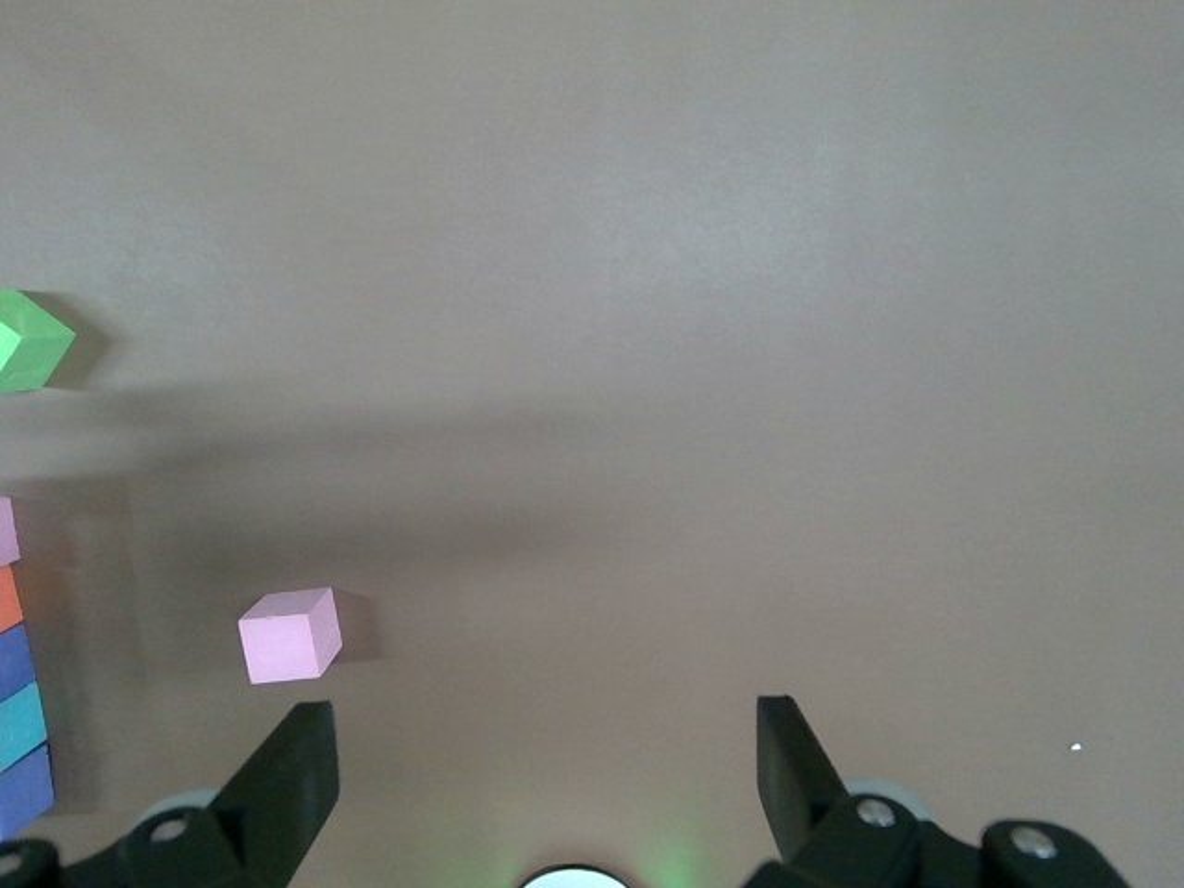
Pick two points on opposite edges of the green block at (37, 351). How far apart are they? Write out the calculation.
Real span ≈ 6.9 cm
Edges: (37, 306), (37, 387)
Span in pixels = 387 − 306 = 81 px
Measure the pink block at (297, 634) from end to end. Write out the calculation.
Real span ≈ 8.1 cm
Edges: (242, 641), (340, 630)
Span in pixels = √((340 − 242)² + (641 − 630)²) = 99 px
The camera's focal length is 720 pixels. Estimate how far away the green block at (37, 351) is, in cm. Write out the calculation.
Distance from the camera = focal length × real span / span in pixels = 720 × 6.9 / 81 = 61.3 cm
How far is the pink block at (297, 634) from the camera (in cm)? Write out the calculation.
Distance from the camera = focal length × real span / span in pixels = 720 × 8.1 / 99 = 58.9 cm
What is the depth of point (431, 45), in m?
0.572
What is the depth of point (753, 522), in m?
0.644
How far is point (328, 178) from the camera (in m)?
0.593
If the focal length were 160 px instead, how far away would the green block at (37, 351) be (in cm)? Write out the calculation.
Distance from the camera = focal length × real span / span in pixels = 160 × 6.9 / 81 = 13.6 cm
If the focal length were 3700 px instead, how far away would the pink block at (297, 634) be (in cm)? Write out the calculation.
Distance from the camera = focal length × real span / span in pixels = 3700 × 8.1 / 99 = 302.7 cm
